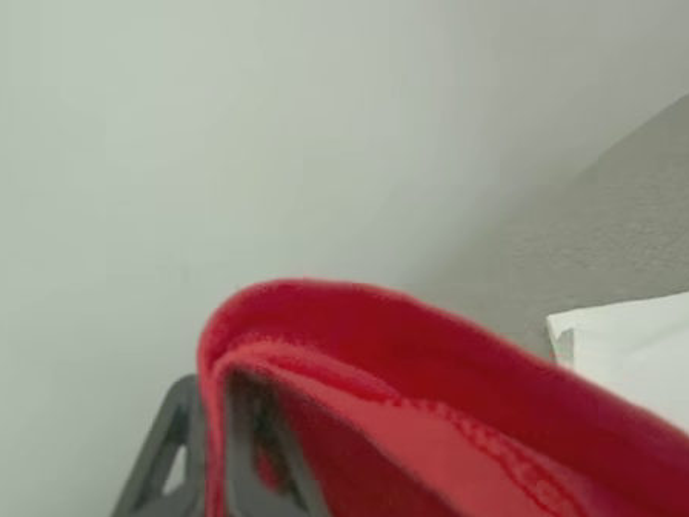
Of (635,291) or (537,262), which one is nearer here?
(635,291)

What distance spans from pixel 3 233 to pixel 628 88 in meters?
0.633

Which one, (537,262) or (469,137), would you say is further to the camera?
(469,137)

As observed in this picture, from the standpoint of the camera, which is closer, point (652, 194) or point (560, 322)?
point (560, 322)

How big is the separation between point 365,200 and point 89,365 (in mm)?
256

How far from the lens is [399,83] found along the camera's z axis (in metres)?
0.620

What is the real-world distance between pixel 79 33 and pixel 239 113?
0.408 feet

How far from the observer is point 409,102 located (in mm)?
630

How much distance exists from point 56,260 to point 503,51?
431mm

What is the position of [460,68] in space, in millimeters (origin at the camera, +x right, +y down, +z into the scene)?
(90, -155, 661)

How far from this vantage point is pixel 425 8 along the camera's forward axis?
62.3 cm

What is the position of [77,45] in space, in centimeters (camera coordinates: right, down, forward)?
(-15.9, -12.8, 44.0)

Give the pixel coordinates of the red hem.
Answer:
(451,405)

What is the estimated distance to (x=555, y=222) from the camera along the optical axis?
0.550m

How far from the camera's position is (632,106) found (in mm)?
826

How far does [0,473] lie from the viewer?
17.24 inches

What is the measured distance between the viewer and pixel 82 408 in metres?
0.472

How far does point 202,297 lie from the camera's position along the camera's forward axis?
52.2cm
